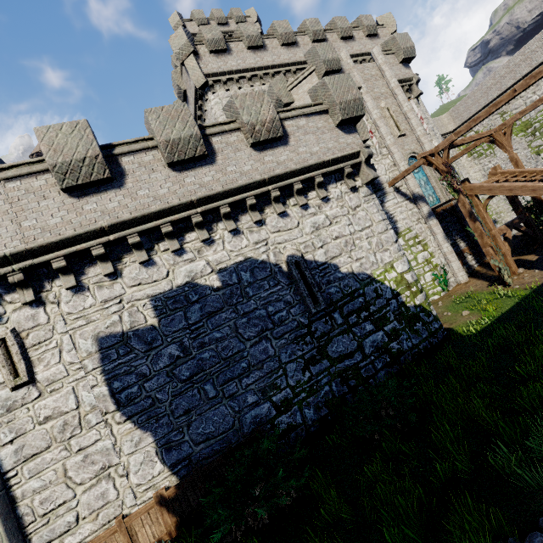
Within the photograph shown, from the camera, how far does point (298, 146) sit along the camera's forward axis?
413 inches

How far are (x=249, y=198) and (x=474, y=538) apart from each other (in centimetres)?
931

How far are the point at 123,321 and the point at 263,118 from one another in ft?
26.9

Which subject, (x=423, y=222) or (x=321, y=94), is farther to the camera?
(x=423, y=222)

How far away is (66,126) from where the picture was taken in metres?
7.70

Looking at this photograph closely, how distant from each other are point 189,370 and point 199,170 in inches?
254

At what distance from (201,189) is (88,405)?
23.1 ft

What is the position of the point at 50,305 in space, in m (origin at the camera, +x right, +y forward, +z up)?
(-6.12, 7.52, -0.93)

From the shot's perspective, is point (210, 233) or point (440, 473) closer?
point (440, 473)

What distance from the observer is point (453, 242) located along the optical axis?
18.0 metres

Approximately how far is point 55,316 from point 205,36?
2110 centimetres

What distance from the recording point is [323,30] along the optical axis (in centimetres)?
2248

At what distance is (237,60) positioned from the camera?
784 inches

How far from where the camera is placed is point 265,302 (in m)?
9.30

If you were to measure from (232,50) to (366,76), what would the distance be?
9937 mm

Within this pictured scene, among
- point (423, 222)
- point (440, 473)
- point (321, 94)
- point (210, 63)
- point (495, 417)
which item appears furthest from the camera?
point (210, 63)

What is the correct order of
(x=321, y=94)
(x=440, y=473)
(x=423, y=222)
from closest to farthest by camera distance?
(x=440, y=473) < (x=321, y=94) < (x=423, y=222)

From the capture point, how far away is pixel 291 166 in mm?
10195

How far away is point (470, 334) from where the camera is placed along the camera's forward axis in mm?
10312

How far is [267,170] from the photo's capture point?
9867mm

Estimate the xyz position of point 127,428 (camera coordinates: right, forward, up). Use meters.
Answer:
(-3.94, 7.44, -4.31)

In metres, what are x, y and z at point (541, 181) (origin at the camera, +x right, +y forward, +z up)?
(13.57, 13.63, 4.54)

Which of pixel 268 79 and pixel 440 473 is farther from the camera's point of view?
pixel 268 79
